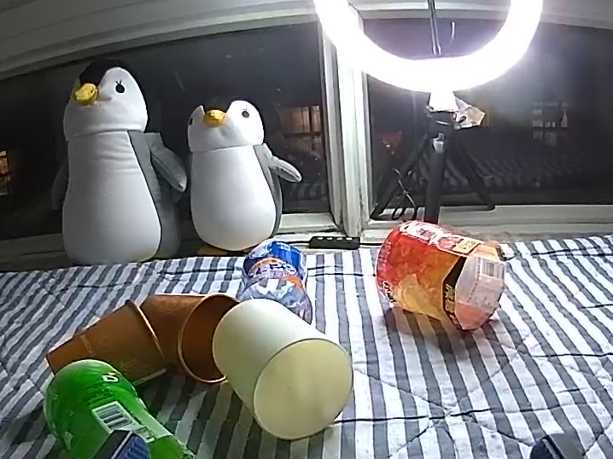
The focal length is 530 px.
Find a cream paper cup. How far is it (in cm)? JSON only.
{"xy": [284, 368], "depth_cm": 32.7}
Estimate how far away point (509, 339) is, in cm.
44.6
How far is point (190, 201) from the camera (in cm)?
70.5
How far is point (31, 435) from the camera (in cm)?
35.3
